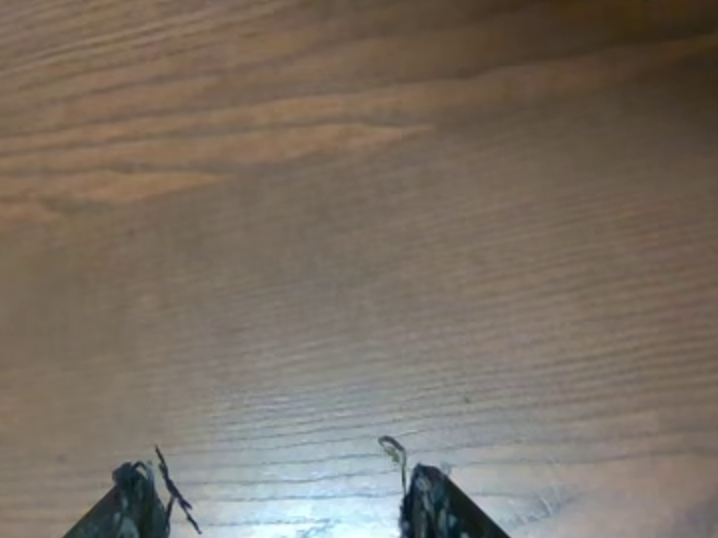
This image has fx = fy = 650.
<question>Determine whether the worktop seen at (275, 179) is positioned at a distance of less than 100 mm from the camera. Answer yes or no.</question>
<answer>no</answer>
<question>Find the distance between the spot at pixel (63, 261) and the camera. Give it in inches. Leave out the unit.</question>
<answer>13.1</answer>
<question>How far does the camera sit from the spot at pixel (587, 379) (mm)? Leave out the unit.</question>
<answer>310</answer>
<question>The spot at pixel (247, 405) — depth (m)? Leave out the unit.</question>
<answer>0.322</answer>
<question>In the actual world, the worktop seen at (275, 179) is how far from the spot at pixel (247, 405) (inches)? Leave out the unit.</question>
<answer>4.5</answer>
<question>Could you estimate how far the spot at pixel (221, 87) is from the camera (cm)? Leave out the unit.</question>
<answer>33.1</answer>
